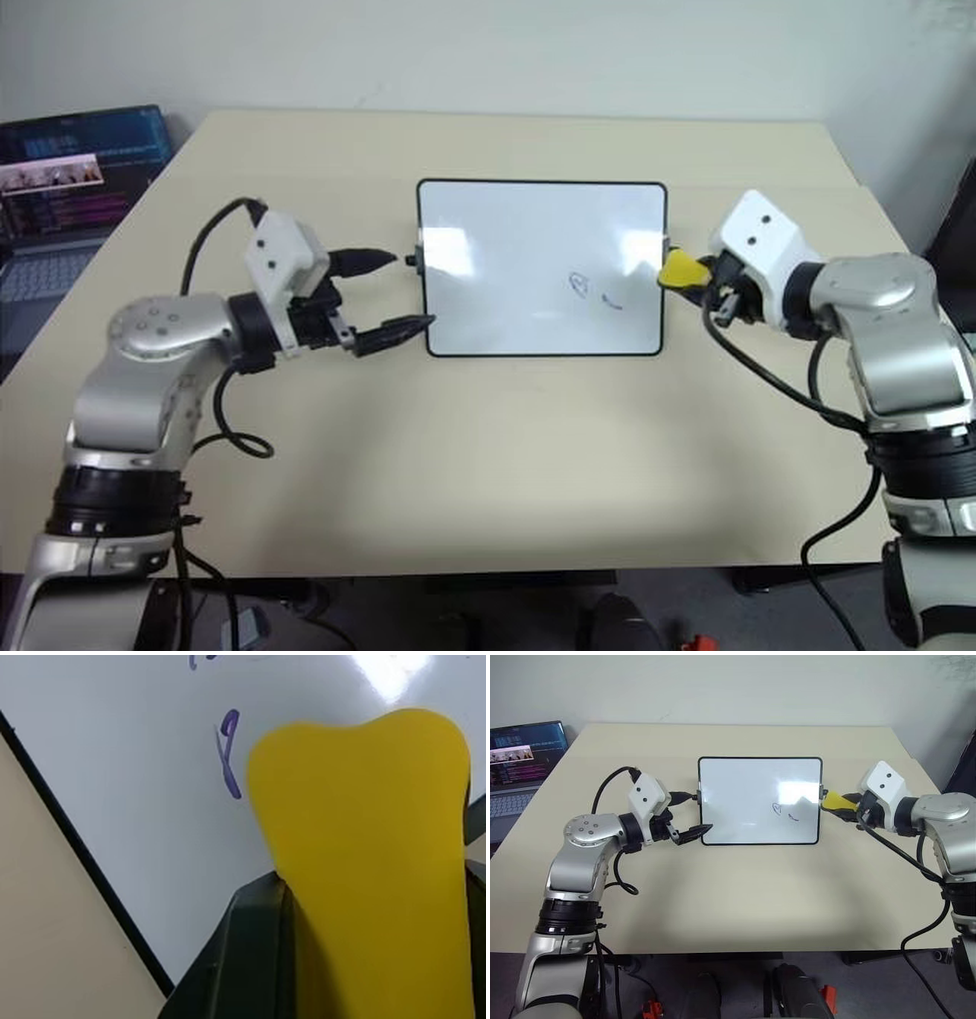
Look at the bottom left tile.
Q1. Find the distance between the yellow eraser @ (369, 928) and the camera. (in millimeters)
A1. 85 mm

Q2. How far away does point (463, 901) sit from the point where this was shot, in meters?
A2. 0.085 m

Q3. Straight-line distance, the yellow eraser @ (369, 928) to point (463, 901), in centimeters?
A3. 1.4 cm

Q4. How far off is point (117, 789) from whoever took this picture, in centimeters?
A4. 21.8 cm

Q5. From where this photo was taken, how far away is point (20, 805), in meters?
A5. 0.231 m

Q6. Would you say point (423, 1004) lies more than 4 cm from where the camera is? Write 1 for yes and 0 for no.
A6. 1

